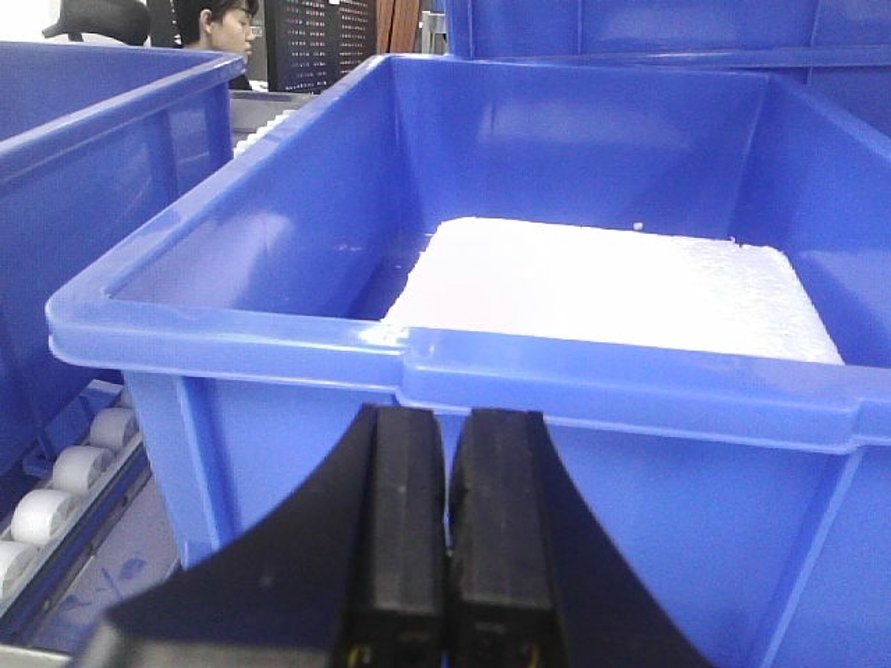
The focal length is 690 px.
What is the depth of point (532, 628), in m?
0.073
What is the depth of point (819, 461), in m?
0.203
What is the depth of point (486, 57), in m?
0.619
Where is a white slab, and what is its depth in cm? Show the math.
Pixel: (613, 285)
Endpoints: (408, 276), (811, 300)
Apparent size = √((811 − 408)² + (300 − 276)²) = 404 px
Actual size ≈ 24.5 cm
Distance from the camera = focal length × actual size / apparent size = 690 × 24.5 / 404 = 41.8 cm
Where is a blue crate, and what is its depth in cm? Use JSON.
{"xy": [460, 377], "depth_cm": 18.0}
